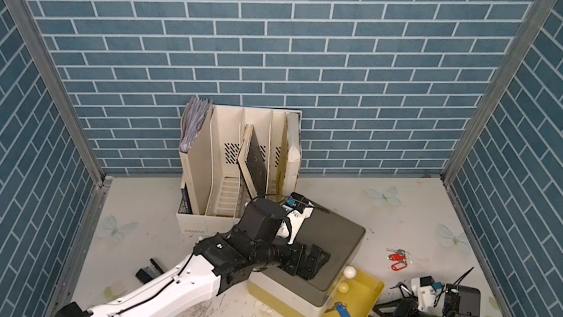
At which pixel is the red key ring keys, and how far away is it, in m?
(399, 255), 1.046 m
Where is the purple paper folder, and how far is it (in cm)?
(196, 112), 96.5 cm
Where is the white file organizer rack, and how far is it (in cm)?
(238, 156), 99.3 cm
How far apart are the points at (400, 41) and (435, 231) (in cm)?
54.7
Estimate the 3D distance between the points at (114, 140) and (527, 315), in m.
1.251
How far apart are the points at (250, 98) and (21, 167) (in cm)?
60.5
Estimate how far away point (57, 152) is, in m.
1.021
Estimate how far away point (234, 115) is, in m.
1.046
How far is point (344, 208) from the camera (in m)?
1.153
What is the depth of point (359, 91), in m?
1.027
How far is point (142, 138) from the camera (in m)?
1.159
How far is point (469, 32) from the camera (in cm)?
90.6
